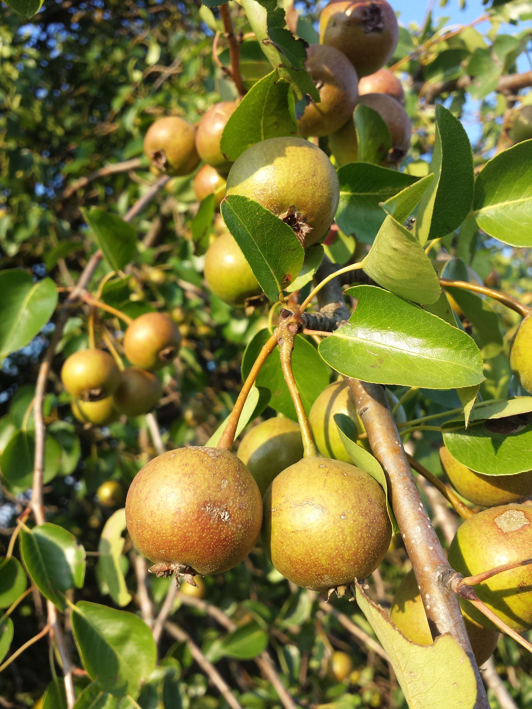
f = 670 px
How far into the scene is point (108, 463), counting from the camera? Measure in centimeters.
50 cm
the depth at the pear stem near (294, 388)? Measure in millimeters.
189 mm
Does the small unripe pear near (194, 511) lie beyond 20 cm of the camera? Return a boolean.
false
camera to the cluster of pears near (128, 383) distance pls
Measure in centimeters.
37 cm
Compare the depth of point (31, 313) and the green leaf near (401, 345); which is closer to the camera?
the green leaf near (401, 345)
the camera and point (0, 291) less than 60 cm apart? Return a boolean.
true
